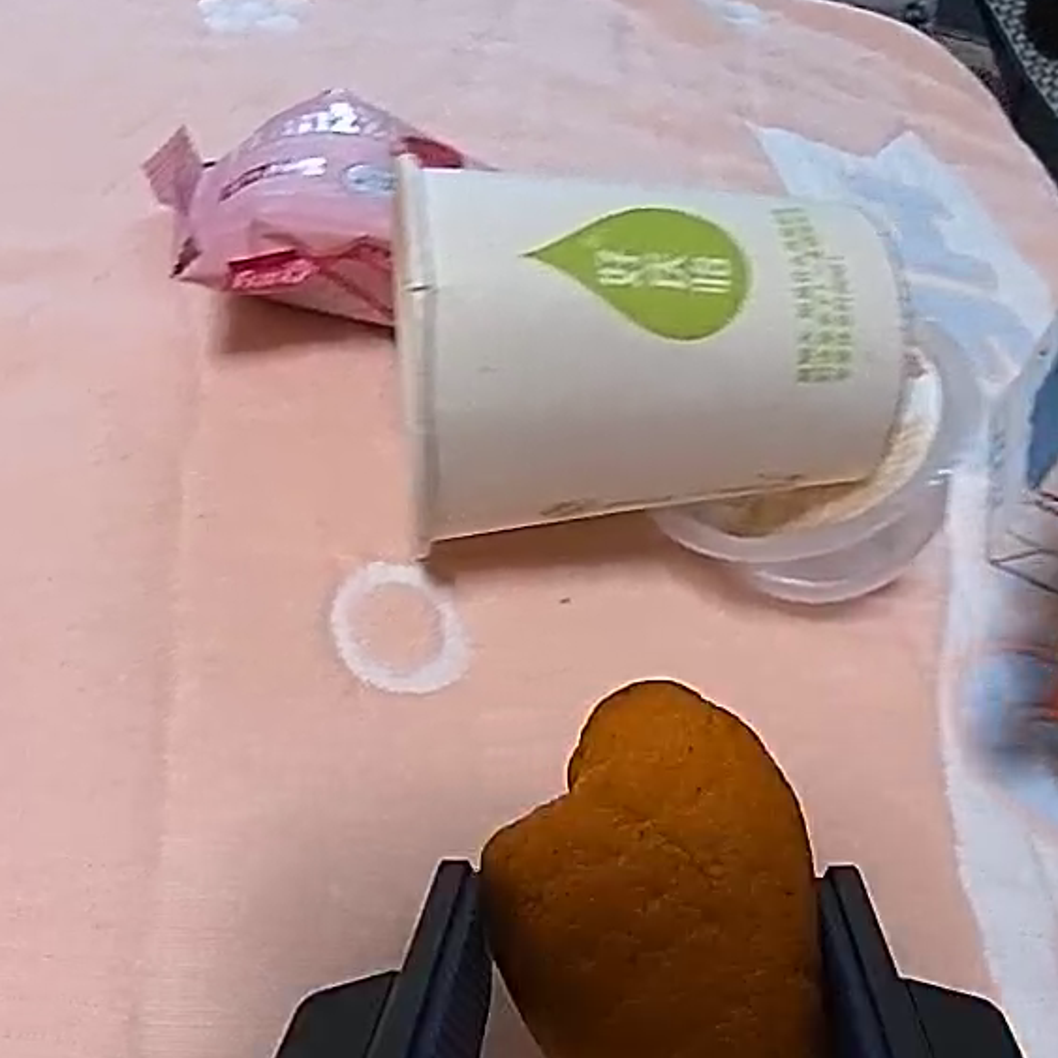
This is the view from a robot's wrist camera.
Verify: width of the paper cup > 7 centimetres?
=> No
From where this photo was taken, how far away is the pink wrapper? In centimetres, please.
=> About 21.5 centimetres
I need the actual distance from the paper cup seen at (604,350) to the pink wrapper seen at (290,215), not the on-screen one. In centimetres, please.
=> About 8.9 centimetres
